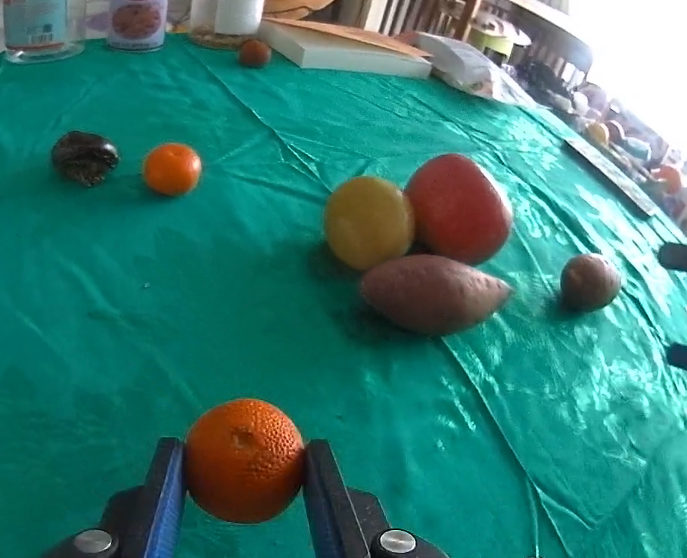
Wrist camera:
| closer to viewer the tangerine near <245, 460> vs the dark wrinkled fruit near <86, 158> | the tangerine |
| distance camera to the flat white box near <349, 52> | 0.510m |
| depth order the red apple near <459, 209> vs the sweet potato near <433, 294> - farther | the red apple |
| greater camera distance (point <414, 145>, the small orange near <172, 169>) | point <414, 145> |
